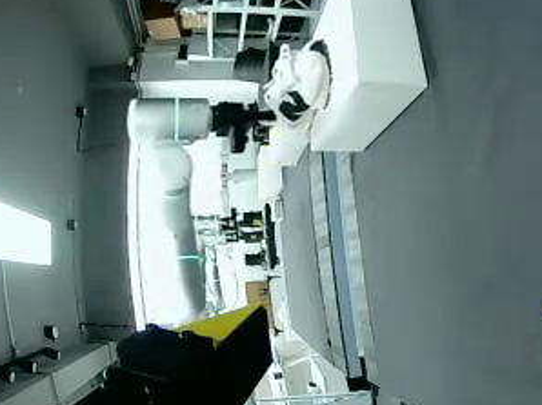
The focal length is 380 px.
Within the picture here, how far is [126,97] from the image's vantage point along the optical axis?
5112 millimetres

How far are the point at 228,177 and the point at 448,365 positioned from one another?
3.875 meters

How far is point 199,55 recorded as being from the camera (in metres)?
5.125

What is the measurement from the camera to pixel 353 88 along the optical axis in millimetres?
638

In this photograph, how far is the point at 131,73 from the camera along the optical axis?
510.4 cm

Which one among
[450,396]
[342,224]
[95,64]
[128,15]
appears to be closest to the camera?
[450,396]

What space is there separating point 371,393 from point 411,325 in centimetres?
145.5

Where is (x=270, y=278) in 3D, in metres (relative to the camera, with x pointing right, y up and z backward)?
(-0.041, -0.936, -4.713)

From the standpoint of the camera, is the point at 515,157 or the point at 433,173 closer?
the point at 515,157

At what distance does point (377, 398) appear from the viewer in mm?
1922

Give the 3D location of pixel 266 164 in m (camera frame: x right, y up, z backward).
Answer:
(-0.037, 0.278, -2.834)

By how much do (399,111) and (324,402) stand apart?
1948 mm

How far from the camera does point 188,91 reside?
5.178m

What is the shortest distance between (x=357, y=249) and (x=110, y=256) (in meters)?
4.501

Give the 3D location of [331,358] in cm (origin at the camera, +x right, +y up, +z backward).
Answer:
(22.6, -68.6, -157.1)

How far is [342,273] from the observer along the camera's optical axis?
133.2cm

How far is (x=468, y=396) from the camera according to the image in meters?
0.546

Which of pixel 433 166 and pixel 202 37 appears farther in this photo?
pixel 202 37

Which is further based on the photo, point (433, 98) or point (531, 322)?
point (433, 98)

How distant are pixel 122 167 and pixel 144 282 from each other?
1499 millimetres

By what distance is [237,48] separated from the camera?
16.201 feet

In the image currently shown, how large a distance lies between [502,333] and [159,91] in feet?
17.852

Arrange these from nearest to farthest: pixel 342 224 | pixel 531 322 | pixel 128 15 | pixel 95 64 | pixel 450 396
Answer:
pixel 531 322
pixel 450 396
pixel 342 224
pixel 128 15
pixel 95 64
